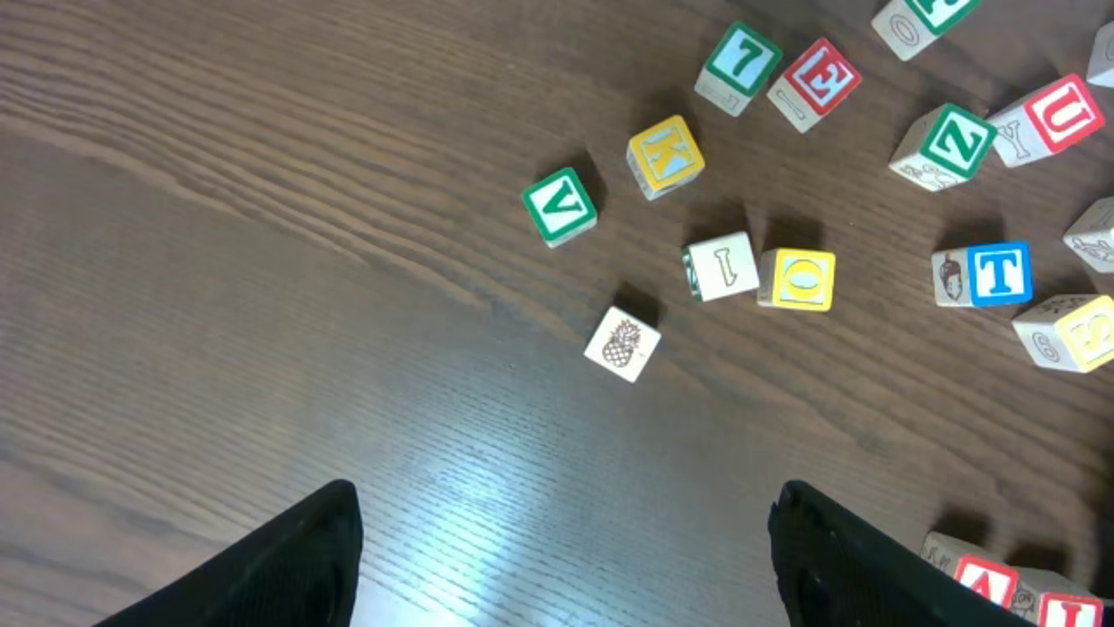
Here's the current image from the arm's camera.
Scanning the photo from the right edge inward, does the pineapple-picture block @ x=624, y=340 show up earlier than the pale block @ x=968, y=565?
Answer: No.
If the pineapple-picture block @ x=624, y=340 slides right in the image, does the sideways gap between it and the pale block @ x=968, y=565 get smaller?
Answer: Yes.
